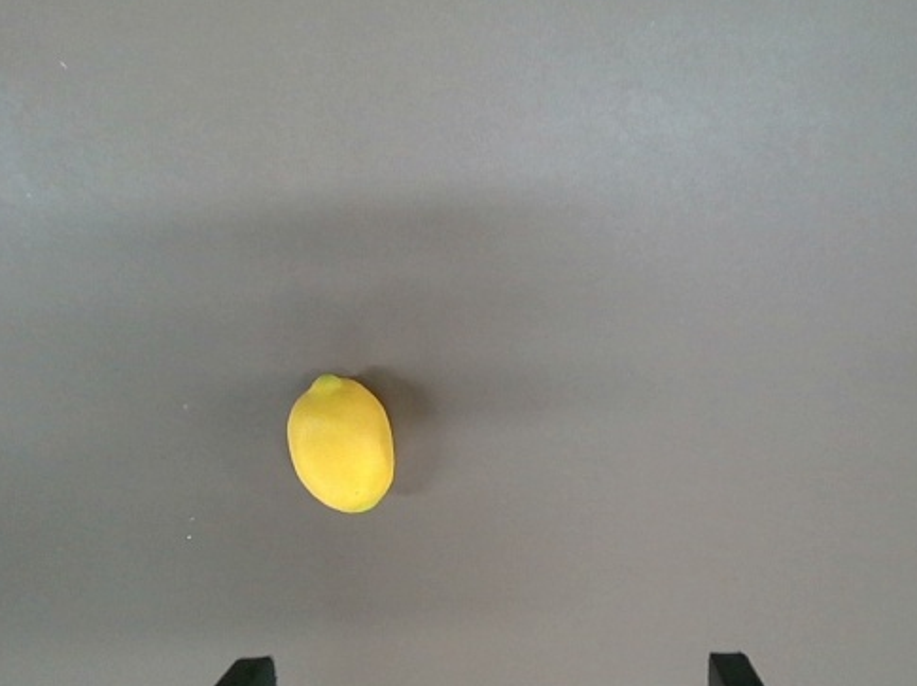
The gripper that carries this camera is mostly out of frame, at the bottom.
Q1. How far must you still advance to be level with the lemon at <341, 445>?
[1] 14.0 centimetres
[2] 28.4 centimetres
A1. 2

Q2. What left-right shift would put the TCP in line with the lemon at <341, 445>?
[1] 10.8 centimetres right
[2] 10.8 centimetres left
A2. 2

